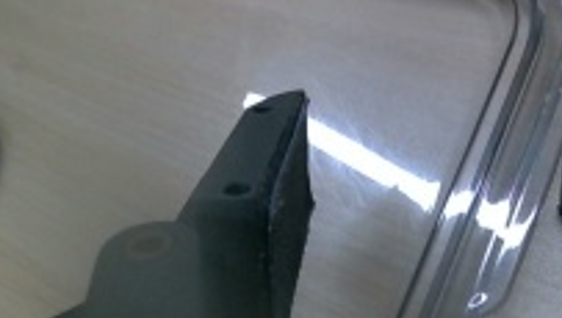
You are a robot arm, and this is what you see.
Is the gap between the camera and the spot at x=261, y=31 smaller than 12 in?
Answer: yes
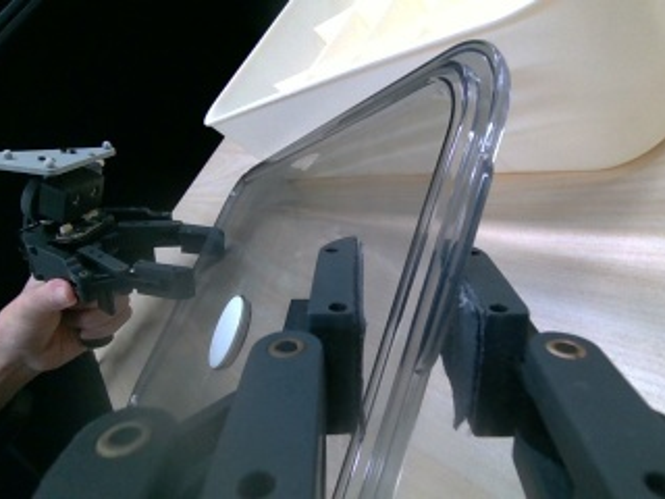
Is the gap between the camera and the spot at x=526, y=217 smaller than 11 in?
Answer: yes
